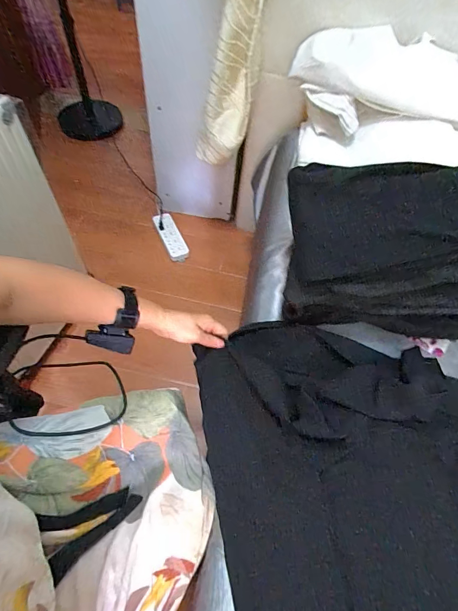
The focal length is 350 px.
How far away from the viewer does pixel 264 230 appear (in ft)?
2.816

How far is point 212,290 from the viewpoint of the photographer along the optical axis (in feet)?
4.369

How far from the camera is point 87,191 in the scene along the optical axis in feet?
5.061

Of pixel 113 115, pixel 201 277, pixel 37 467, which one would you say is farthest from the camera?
pixel 113 115

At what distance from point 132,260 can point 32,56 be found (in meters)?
1.243

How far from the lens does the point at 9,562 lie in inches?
12.53

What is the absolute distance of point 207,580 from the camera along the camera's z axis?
0.461m

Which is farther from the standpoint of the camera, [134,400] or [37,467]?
[134,400]

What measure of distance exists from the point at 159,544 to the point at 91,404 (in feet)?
0.725

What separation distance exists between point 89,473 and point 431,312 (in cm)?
56.1

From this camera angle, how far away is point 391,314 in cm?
57.9

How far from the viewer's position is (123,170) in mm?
1524

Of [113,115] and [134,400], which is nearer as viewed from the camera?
[134,400]

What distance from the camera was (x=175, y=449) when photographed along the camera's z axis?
1.778ft

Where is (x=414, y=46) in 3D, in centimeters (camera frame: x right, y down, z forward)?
(43.2, -60.5, 81.6)

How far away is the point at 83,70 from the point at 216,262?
46.67 inches

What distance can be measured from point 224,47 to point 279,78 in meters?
0.195

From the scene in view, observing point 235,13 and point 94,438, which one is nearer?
point 94,438

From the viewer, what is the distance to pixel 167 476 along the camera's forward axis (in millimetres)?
529

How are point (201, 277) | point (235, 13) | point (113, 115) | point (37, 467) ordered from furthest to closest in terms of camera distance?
point (113, 115) → point (201, 277) → point (235, 13) → point (37, 467)

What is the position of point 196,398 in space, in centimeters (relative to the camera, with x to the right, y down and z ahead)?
(-10.3, 29.6, 111.4)

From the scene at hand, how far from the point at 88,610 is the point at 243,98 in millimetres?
1078

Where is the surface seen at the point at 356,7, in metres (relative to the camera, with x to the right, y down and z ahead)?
(0.308, -0.719, 0.845)
